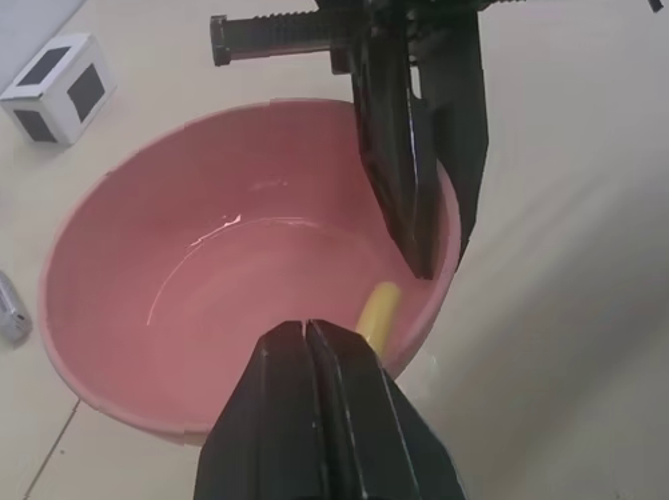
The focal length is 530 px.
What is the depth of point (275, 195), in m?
0.206
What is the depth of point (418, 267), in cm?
15.5
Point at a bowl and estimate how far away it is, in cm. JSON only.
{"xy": [241, 224], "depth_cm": 21.2}
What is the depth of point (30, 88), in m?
0.502
